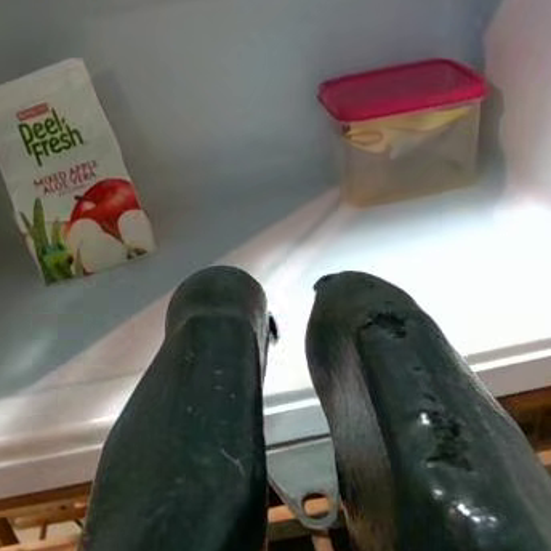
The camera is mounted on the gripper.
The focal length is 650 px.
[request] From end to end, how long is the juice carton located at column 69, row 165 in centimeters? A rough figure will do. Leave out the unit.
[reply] 12
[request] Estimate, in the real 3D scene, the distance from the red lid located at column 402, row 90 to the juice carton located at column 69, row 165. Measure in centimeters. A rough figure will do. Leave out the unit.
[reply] 22
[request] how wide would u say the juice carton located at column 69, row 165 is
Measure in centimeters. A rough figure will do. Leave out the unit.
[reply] 7
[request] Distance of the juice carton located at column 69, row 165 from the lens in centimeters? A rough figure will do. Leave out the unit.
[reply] 39
